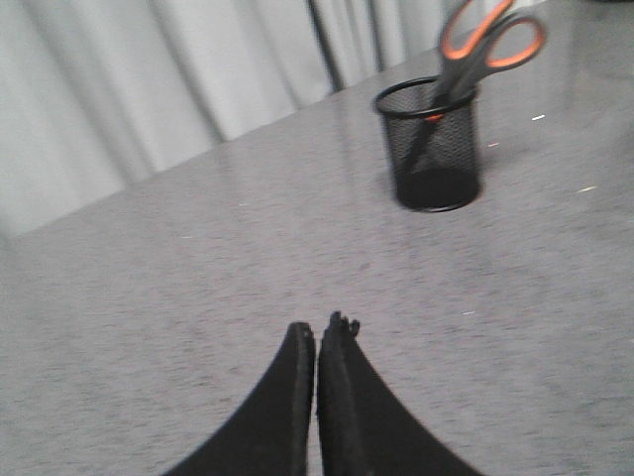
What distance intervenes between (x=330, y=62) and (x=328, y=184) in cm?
38.3

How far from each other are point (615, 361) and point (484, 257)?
4.60 inches

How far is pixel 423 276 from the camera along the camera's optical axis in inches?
14.41

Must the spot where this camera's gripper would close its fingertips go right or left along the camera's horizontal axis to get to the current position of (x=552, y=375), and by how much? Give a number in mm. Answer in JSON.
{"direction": "right", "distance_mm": 130}

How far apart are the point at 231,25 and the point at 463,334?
20.56 inches

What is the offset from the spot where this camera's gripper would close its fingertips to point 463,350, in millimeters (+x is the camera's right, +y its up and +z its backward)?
(89, -47, -183)

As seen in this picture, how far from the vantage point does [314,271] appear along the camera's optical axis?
0.400 meters

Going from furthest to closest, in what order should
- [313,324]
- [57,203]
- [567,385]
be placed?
1. [57,203]
2. [313,324]
3. [567,385]

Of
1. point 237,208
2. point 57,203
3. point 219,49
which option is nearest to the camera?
point 237,208

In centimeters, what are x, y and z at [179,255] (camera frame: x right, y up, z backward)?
(-13.2, -3.5, -46.7)

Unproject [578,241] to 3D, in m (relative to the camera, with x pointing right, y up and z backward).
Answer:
(0.191, -0.017, -0.362)

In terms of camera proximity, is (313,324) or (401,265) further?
(401,265)

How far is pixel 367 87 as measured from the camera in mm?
782

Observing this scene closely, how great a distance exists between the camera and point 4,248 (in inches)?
21.97

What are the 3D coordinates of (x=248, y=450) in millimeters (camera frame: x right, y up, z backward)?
(-9, -31, -65)

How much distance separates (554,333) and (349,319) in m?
0.129

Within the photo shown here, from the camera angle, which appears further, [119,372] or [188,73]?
[188,73]

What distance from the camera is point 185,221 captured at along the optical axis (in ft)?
1.713

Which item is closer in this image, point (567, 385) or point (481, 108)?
point (567, 385)

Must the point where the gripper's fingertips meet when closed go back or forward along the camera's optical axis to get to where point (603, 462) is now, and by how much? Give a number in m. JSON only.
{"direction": "forward", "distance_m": 0.110}

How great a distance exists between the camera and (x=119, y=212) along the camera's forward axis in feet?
1.882

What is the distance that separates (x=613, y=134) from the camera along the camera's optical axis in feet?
1.601

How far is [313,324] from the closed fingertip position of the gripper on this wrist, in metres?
0.235

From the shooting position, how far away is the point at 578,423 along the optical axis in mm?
245

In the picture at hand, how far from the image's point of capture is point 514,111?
584 millimetres

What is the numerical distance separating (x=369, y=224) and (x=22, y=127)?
404 mm

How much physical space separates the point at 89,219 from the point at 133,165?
0.370ft
